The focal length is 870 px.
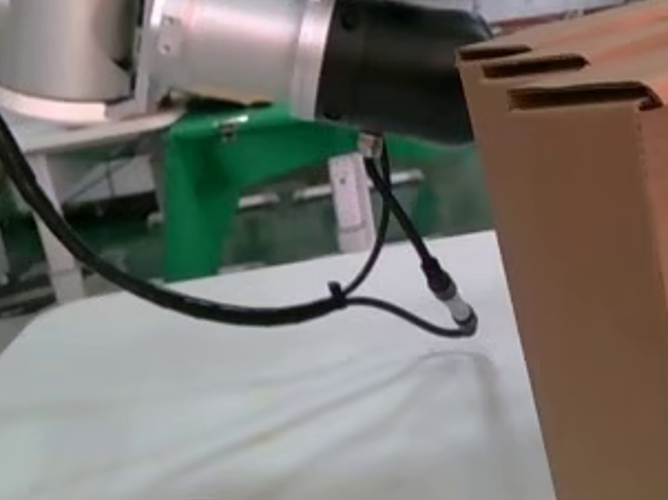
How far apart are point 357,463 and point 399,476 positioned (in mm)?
30

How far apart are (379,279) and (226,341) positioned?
132 millimetres

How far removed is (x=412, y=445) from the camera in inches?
19.77

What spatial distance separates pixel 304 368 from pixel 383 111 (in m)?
0.239

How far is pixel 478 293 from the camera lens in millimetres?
672

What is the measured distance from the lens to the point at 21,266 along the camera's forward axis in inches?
94.32

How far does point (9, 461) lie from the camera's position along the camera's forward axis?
0.594 m

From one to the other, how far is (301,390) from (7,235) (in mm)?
2050

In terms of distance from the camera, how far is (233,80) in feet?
1.497

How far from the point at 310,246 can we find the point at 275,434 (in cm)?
265.4

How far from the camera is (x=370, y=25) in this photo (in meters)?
0.435

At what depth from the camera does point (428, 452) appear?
494 millimetres

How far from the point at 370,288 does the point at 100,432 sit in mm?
230

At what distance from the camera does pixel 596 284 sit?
0.227 metres

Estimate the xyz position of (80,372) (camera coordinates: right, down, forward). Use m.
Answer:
(-0.190, 0.093, 0.702)

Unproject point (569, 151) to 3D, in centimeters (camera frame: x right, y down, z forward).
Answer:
(6.0, -2.5, 21.5)

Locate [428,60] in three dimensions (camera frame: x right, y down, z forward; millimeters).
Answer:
(47, -95, 431)

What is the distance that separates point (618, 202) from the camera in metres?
0.202
